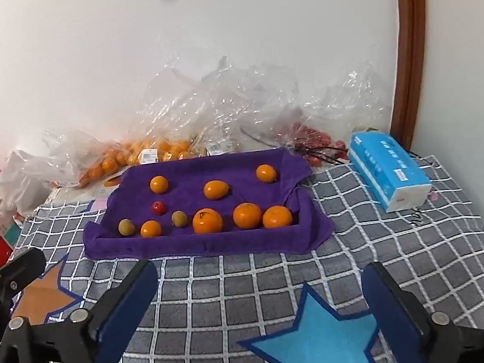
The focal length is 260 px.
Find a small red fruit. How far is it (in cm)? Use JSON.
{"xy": [159, 207], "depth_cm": 40.9}
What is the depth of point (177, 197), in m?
0.451
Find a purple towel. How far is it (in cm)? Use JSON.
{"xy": [131, 200], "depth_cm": 43.4}
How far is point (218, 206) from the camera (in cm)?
42.4
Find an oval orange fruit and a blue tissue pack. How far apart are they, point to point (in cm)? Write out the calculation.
Oval orange fruit: at (276, 217), depth: about 35.1 cm
Blue tissue pack: at (392, 174), depth: about 35.8 cm
Gap across the image: about 19.2 cm
Depth gap = 35.8 - 35.1 = 0.7 cm
Distance = sqrt(gap across the image^2 + depth gap^2) = sqrt(19.2^2 + 0.7^2) = 19.2 cm
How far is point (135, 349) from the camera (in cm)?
23.2
